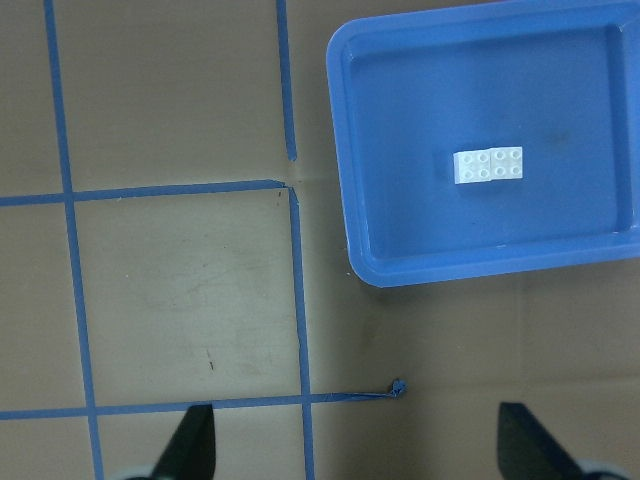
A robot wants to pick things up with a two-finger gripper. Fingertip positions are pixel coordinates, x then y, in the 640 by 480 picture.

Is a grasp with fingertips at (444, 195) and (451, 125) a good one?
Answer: No

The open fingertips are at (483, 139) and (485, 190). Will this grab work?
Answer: Yes

